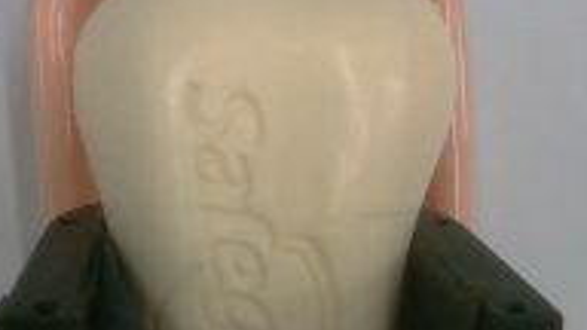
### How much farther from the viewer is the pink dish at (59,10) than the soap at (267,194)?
0.044 m

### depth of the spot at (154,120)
0.078 m

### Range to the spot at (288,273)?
0.081 m

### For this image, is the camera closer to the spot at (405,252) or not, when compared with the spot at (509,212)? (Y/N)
Y

